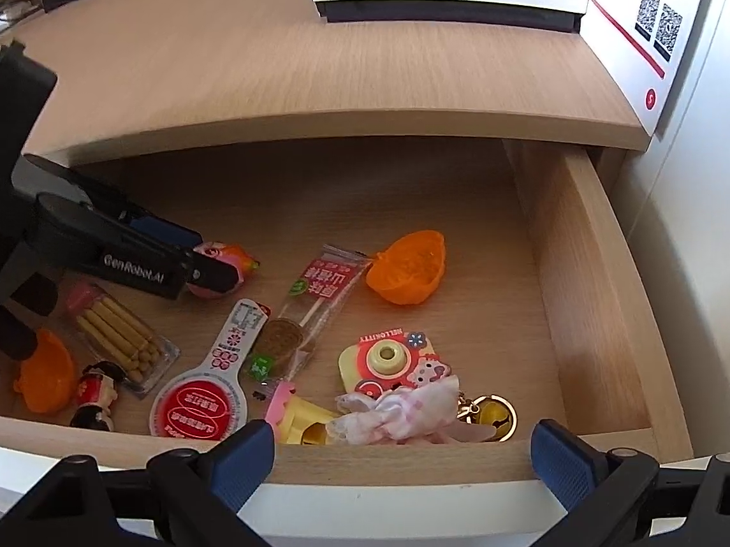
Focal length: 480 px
Can you confirm whether the translucent orange toy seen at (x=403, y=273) is narrower than 20 millimeters? Answer: no
I need the translucent orange toy at the drawer seen at (x=541, y=317). Do I move it left or right in the picture? Answer: right
